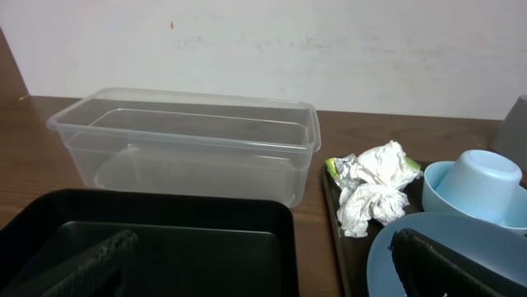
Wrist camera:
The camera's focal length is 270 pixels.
**How far is the shallow black rectangular tray @ column 218, row 252 laterally from where the fingertips are, in inches?**
1.9 in to the left.

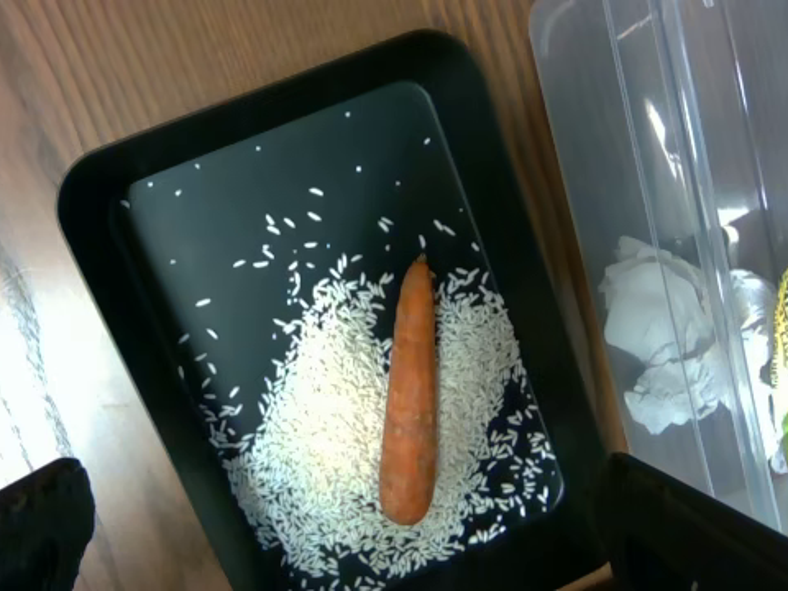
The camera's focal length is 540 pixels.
**How far is the shallow black rectangular tray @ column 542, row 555 laterally from where the fingertips are, in inches?**
4.4 in to the right.

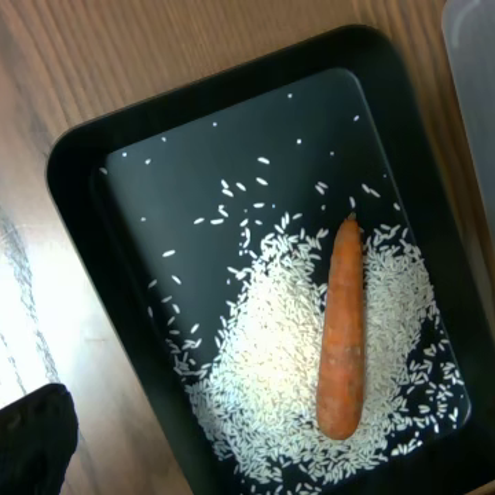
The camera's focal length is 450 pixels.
**How far is the carrot laterally from where the fingertips are, in inches?**
1.4 in to the right.

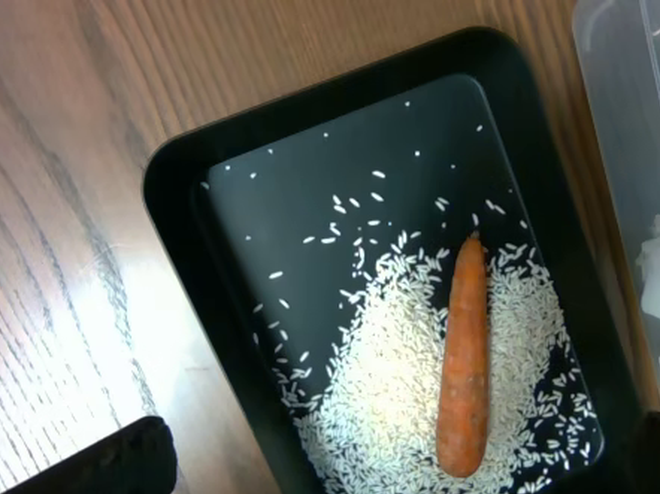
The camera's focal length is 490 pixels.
**How far is the carrot laterally from where the fingertips are, in inches?**
1.4 in to the right.

